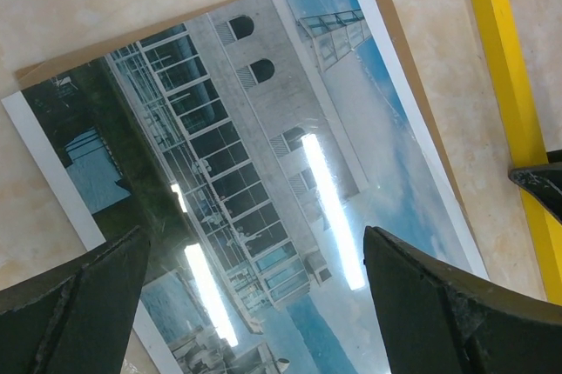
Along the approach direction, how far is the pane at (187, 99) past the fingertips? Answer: Roughly 0.150 metres.
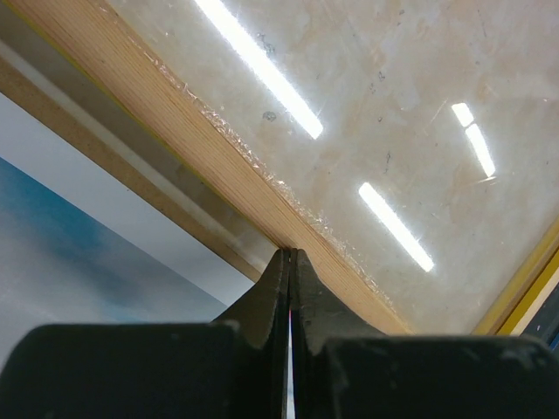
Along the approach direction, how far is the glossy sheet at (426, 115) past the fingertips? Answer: Roughly 0.078 metres.
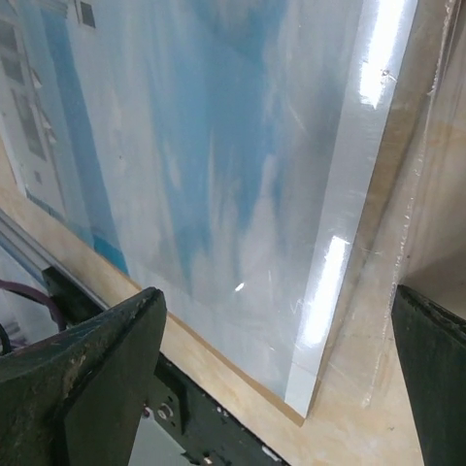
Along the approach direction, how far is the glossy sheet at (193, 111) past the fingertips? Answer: Roughly 0.059 metres.
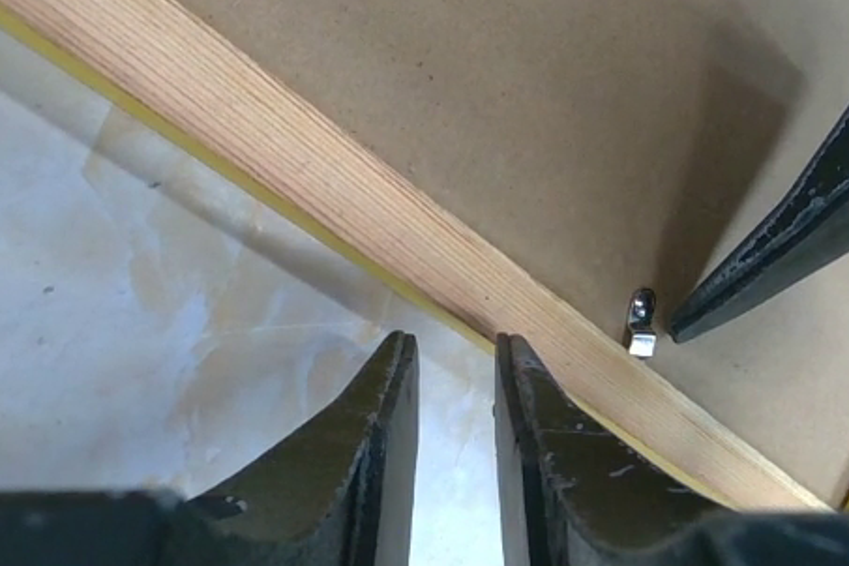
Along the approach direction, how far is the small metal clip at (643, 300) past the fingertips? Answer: Roughly 0.028 metres.
